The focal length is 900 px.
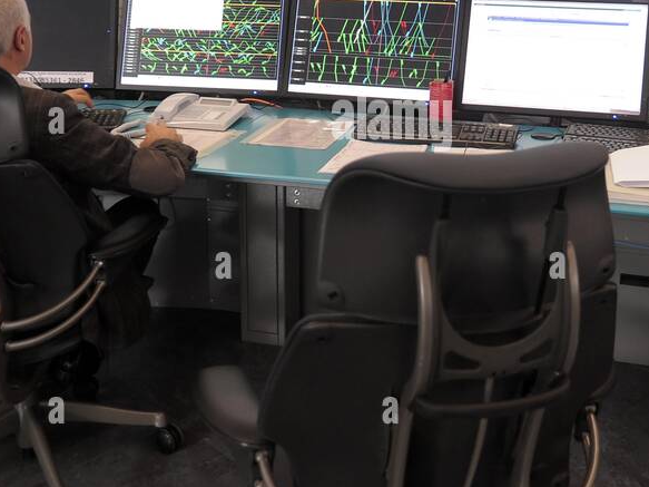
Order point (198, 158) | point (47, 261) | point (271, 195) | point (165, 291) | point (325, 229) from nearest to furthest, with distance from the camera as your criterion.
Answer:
point (325, 229) → point (47, 261) → point (198, 158) → point (271, 195) → point (165, 291)

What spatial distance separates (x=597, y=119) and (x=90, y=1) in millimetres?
1702

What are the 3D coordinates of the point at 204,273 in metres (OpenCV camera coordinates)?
(-0.42, 0.10, 3.24)

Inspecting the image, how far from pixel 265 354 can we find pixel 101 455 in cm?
68

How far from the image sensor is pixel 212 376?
157cm

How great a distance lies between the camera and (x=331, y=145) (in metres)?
2.51

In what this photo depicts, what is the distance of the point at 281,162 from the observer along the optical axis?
7.74ft

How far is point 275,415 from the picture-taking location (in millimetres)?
1298

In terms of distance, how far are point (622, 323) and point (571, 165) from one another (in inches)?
73.3

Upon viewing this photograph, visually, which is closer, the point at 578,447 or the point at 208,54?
the point at 578,447

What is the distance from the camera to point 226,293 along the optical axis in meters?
3.25

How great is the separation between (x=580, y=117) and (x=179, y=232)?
143cm

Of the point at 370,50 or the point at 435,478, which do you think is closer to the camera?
the point at 435,478

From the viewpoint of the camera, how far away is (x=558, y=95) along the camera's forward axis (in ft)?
8.57

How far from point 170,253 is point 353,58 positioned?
986 millimetres

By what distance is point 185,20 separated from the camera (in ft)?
9.74

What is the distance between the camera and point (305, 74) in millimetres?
2881

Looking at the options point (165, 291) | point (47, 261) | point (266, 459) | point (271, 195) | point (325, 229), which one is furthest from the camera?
point (165, 291)

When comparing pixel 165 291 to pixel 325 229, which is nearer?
pixel 325 229

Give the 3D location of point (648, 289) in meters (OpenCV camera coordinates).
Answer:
(1.02, 0.14, 2.75)

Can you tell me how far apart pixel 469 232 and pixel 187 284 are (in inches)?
89.2

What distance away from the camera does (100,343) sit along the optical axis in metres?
2.20

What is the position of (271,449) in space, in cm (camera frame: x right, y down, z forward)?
(-8, 32, 143)
